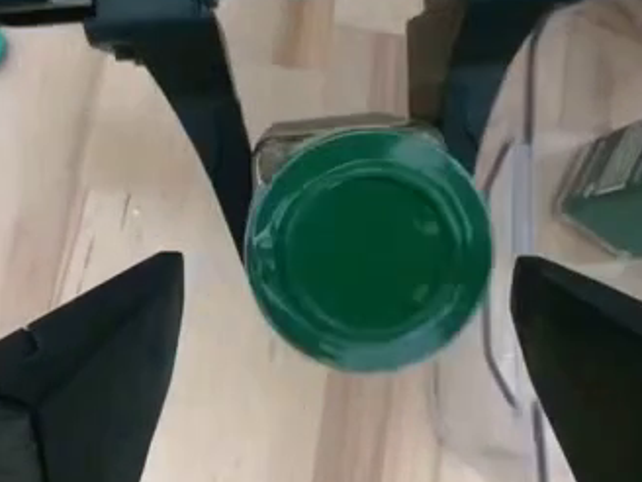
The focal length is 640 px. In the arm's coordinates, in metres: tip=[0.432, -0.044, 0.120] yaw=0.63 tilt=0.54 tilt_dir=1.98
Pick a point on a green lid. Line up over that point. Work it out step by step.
Green lid: at (366, 249)
Going straight down, the gripper lands at: (348, 275)
Error right in the picture ≈ 0.004 m
Error up in the picture ≈ 0.005 m
Picture right, in the arm's axes = (cos(yaw), sin(yaw)) = (cos(0.63), sin(0.63)) = (0.808, 0.589)
Picture up, in the arm's axes = (-sin(yaw), cos(yaw)) = (-0.589, 0.808)
Move = error right · picture right + error up · picture up = 0.004 · (0.808, 0.589) + 0.005 · (-0.589, 0.808) = (0.000, 0.006) m
Target = tip + move = (0.432, -0.044) + (0.000, 0.006) = (0.432, -0.038) m
Distance to move = √(0.000² + 0.006²) = 0.006 m
Lined up before moving (within 0.02 m)? 0.006 < 0.02, so yes
